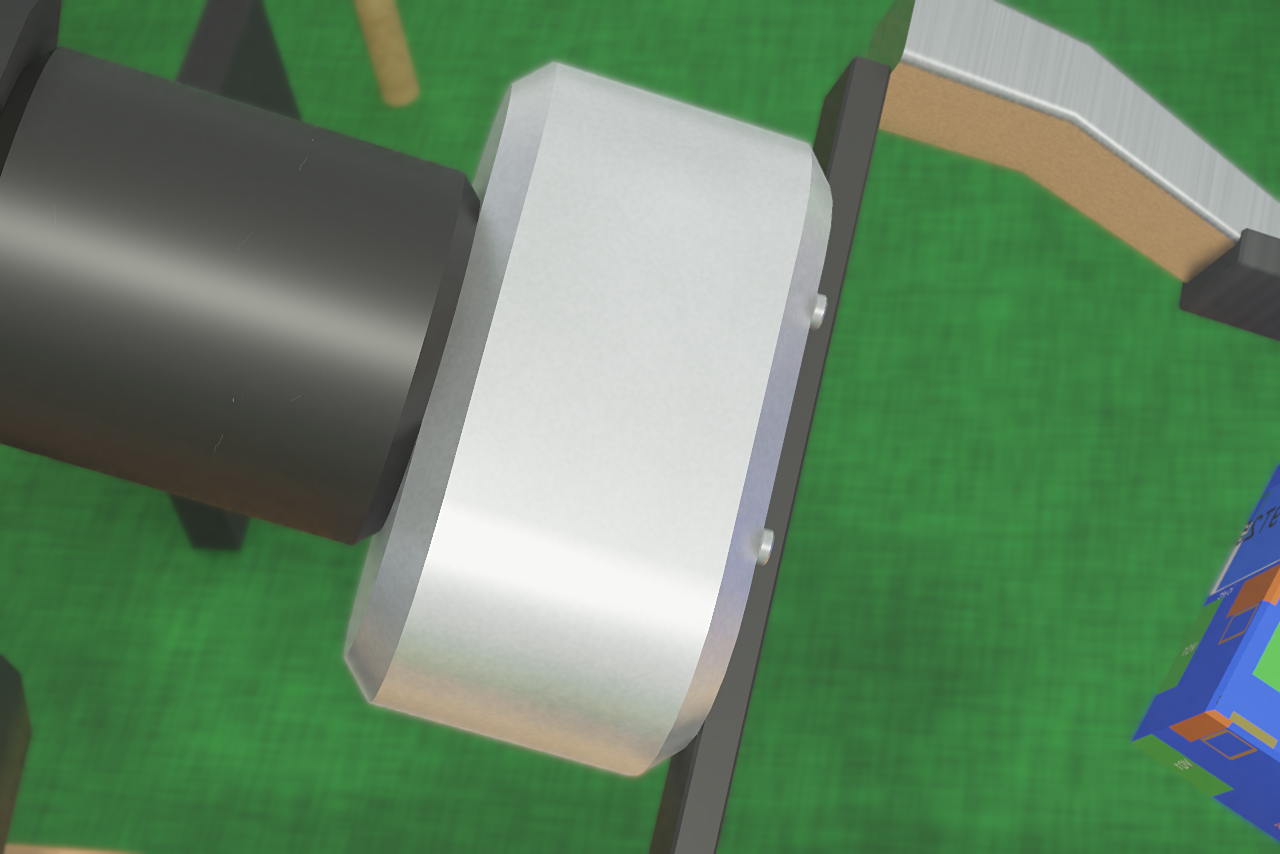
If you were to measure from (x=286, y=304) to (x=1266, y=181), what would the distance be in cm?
151.0

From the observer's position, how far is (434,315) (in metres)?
0.326

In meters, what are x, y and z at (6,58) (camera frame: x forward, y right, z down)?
(0.316, -0.078, -0.045)

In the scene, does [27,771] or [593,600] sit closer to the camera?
[593,600]

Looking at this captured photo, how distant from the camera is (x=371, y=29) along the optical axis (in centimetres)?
186.7

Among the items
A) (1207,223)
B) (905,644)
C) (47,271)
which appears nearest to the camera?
(47,271)

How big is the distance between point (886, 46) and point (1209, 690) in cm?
10.5

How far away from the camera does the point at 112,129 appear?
324 millimetres

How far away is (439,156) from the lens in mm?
1881

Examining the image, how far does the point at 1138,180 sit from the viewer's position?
376mm

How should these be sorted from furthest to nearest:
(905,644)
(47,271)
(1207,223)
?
1. (905,644)
2. (1207,223)
3. (47,271)

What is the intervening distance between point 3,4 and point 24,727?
203 millimetres

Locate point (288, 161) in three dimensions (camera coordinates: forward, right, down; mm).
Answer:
(330, -45, -34)

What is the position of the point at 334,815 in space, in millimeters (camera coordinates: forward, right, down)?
(1526, -181, 231)

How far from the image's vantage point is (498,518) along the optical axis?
1.057ft

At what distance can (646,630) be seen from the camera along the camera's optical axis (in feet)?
1.065

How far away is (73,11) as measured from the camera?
2.050 metres

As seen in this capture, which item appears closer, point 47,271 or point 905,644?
point 47,271

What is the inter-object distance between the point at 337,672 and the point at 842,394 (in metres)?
0.374

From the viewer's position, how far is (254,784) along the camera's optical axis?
1549 mm

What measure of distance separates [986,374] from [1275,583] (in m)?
1.326

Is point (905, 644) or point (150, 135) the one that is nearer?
point (150, 135)
